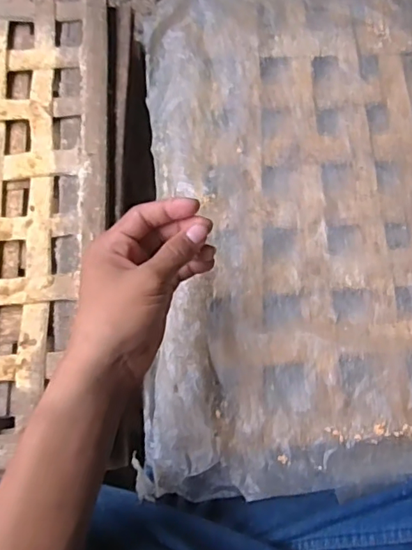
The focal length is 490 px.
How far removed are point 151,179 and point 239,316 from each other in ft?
0.655

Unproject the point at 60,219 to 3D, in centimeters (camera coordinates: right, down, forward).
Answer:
(-14.6, -5.8, 55.9)

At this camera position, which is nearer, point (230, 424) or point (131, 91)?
point (230, 424)

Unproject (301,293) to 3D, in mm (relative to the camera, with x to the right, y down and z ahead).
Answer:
(98, 18, 483)

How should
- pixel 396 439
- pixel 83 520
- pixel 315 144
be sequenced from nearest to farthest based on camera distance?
pixel 83 520 < pixel 396 439 < pixel 315 144

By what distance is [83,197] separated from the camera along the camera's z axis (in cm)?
55.7

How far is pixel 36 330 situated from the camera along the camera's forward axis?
0.522 meters

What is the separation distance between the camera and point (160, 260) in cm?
35.4

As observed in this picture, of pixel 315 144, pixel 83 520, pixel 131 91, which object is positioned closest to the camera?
pixel 83 520

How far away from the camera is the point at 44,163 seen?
58.5 centimetres

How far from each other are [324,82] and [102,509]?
49.0cm

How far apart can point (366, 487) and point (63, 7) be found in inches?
25.53

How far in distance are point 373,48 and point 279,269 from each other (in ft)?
0.989

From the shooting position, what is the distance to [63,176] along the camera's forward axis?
576 mm

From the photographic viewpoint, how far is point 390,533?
38.3 cm

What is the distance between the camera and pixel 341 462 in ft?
1.390

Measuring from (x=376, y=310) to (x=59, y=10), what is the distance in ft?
1.734

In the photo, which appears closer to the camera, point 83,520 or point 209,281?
point 83,520

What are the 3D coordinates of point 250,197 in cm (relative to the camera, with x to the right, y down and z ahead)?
(5.1, -8.3, 52.4)

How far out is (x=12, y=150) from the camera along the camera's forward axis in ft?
1.988

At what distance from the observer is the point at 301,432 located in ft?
1.434

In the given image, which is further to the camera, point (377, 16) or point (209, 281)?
point (377, 16)

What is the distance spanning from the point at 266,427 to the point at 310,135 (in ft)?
1.047
